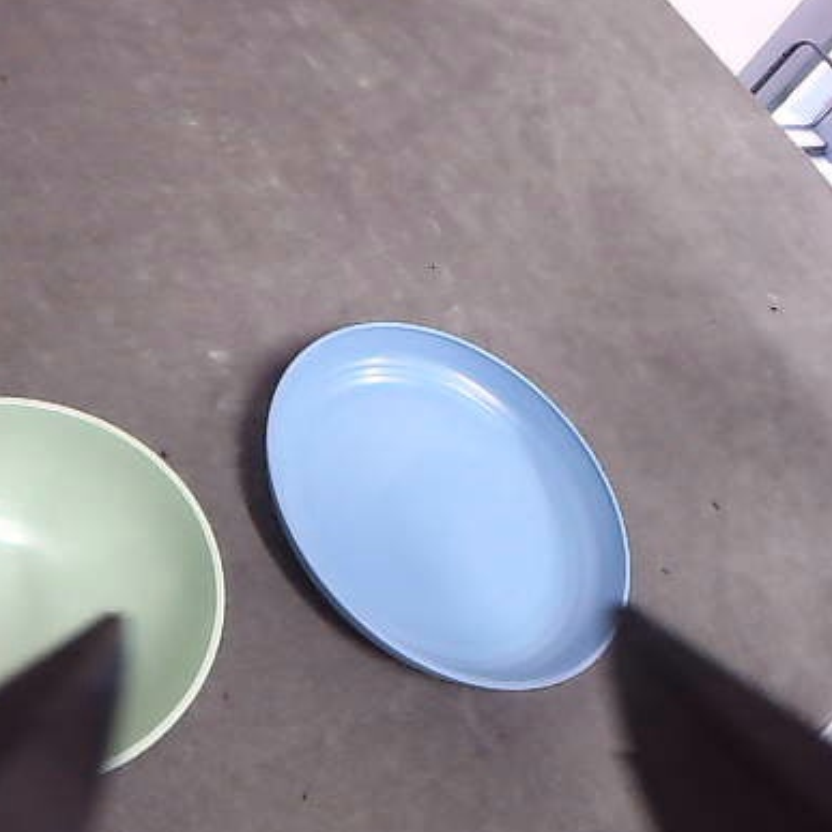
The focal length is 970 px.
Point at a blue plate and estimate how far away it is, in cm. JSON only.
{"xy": [448, 506], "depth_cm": 48.5}
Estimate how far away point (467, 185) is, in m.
0.68
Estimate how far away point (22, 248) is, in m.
0.46
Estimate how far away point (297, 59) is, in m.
0.67
